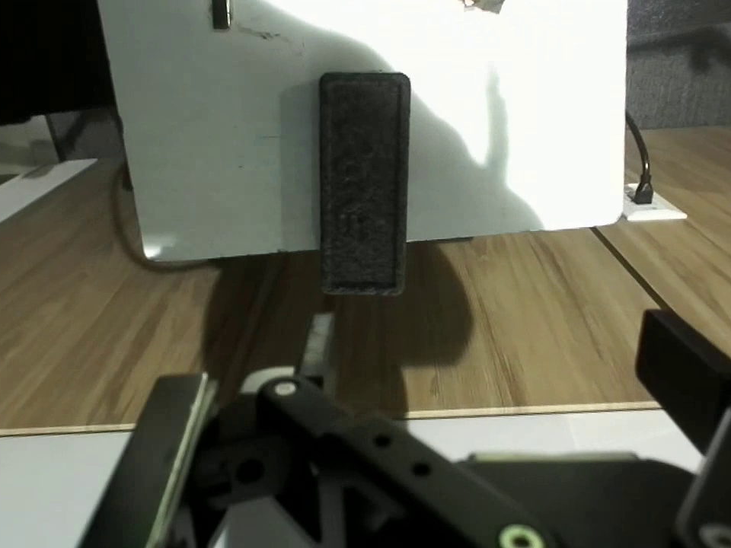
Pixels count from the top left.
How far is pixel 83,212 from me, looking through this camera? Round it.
Somewhere near 0.97 m.

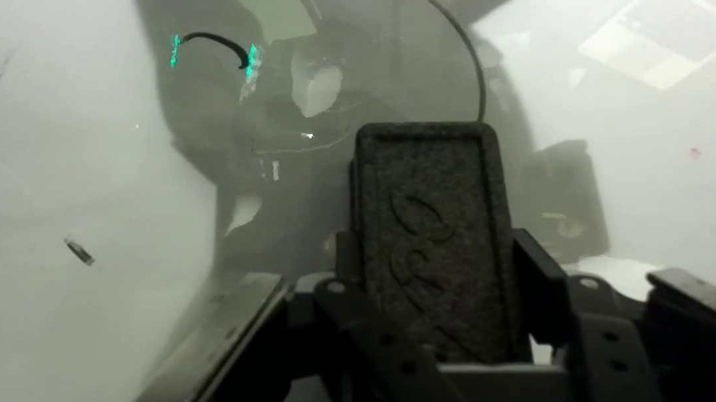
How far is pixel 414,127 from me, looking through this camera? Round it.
Somewhere near 0.17 m.

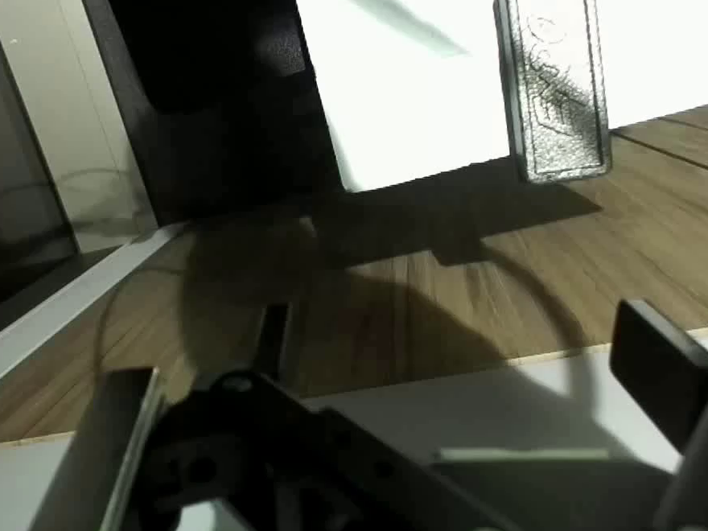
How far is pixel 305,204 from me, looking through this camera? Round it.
Somewhere near 1.27 m.

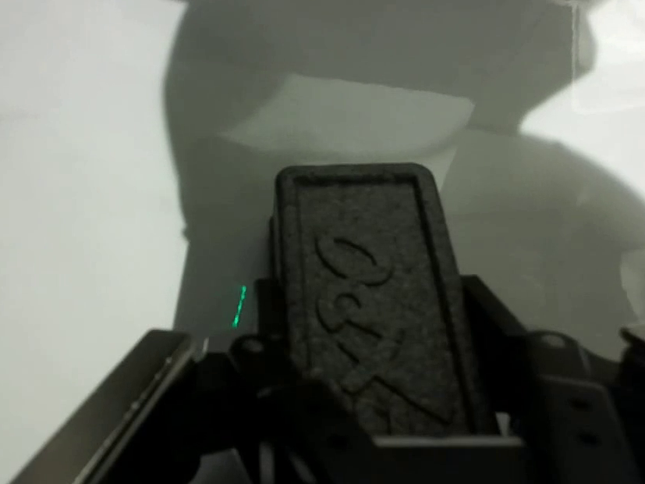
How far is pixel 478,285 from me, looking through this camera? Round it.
Somewhere near 0.16 m.

